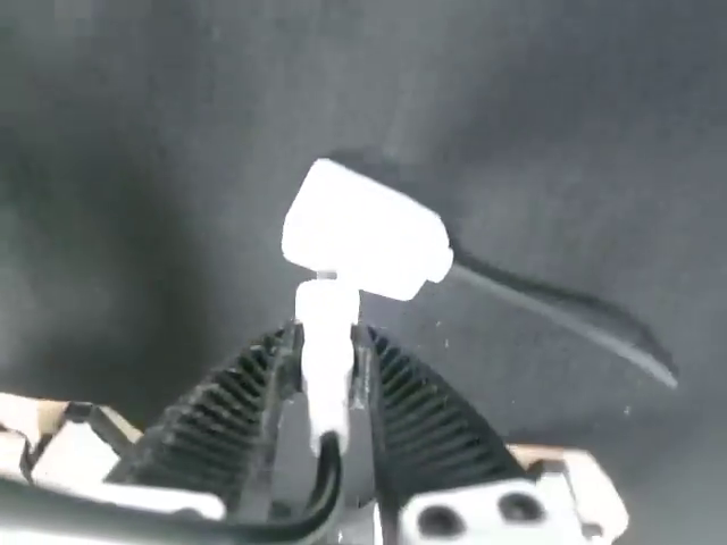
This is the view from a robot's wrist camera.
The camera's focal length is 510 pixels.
[request] The surface at 478,262 and the surface at 676,56: which one is nearer to the camera? Answer in JSON.
[reply] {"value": "surface at 676,56"}
[request] Can you see whether the surface at 551,407 or the surface at 510,127 is farther from the camera? Answer in JSON.
[reply] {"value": "surface at 551,407"}
[request] Is the surface at 328,153 or the surface at 608,309 the nearer one? Answer in JSON.
[reply] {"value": "surface at 328,153"}
[request] Depth estimate for the surface at 72,471, please. (Unit: cm) Answer in JSON.
[reply] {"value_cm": 22.9}
[request] Not the pixel distance, the real one: how far is the surface at 510,127 from the surface at 72,471? (Unit: cm) Answer in JSON.
[reply] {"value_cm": 23.0}
